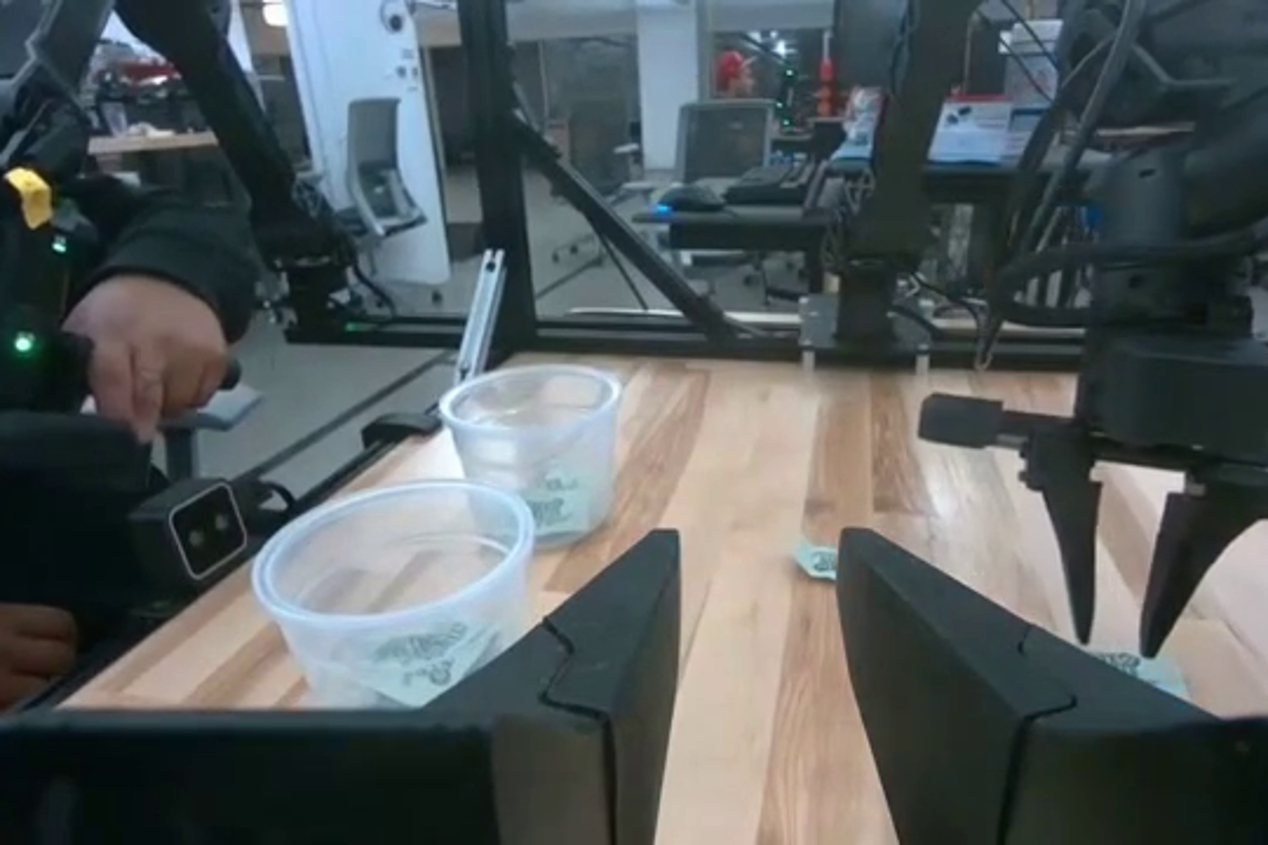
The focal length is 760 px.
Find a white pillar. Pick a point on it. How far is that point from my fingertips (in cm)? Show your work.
Where the fingertips would meet: pixel (760, 555), depth ≈ 10.9 cm
White pillar: pixel (663, 62), depth ≈ 378.9 cm
Forward = object depth − fingertip depth = 378.9 − 10.9 = 368.0 cm
Right of the fingertips ≈ -12.8 cm
Down from the fingertips ≈ -183.4 cm
Total distance = √(forward² + right² + down²) = √(368.0² + (-12.8)² + (-183.4)²) = 411.4 cm
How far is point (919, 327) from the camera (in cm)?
74.6
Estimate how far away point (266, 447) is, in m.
2.656
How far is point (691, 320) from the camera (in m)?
0.771
